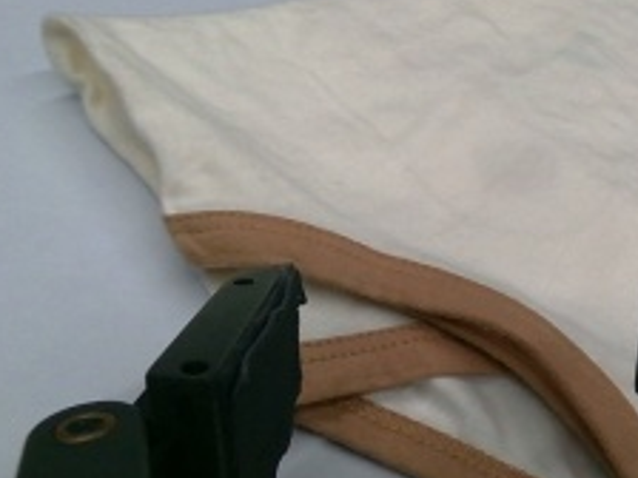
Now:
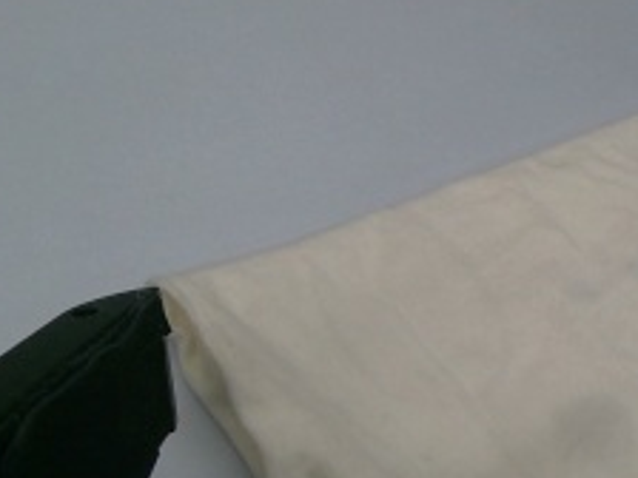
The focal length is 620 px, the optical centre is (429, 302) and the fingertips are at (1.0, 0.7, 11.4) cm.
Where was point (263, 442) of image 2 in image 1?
[154, 138]
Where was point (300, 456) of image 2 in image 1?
[194, 151]
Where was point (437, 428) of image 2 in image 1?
[350, 162]
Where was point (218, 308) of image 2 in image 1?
[117, 42]
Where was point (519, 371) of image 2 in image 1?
[438, 121]
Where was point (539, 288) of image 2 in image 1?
[462, 61]
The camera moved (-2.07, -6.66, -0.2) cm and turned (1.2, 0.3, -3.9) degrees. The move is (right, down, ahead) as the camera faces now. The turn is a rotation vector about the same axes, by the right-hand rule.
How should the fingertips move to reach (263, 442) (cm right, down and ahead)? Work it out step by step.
Same point in image 1: (154, 138)
Lens distortion: small
With the camera's turn undone = (154, 138) rotated by (-1.2, -0.3, 3.9) degrees = (163, 133)
Disparity in y = 133 - 442 = -309 px
Pixels from centre = 133 - 302 = -169 px
Depth = (focal length * move down - pixels from centre * move ahead) / disparity = (620 * (-6.66) - (-169) * (-0.2)) / (-309) = (-4129.2 - 33.8) / (-309) = -4163 / (-309) = 13.5 cm
Right of the camera = (x - centre x) * depth / focal length = (263 - 429) * 13.5 / 620 = -3.6 cm
Down from the camera = (y - centre y) * depth / focal length = (442 - 302) * 13.5 / 620 = 3.0 cm
Offset = (right, down, depth) - fingertips = (-3.6, 3.0, 13.5) - (1.0, 0.7, 11.4) = (-4.6, 2.3, 2.1) cm
Is that point where the fingertips would close? no
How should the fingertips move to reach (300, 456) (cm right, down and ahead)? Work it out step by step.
Same point in image 1: (194, 151)
Lens distortion: small
With the camera's turn undone = (194, 151) rotated by (-1.2, -0.3, 3.9) degrees = (202, 149)
Disparity in y = 149 - 456 = -307 px
Pixels from centre = 149 - 302 = -153 px
Depth = (focal length * move down - pixels from centre * move ahead) / disparity = (620 * (-6.66) - (-153) * (-0.2)) / (-307) = (-4129.2 - 30.6) / (-307) = -4159.8 / (-307) = 13.5 cm
Right of the camera = (x - centre x) * depth / focal length = (300 - 429) * 13.5 / 620 = -2.8 cm
Down from the camera = (y - centre y) * depth / focal length = (456 - 302) * 13.5 / 620 = 3.4 cm
Offset = (right, down, depth) - fingertips = (-2.8, 3.4, 13.5) - (1.0, 0.7, 11.4) = (-3.8, 2.7, 2.1) cm
Is that point where the fingertips would close? no
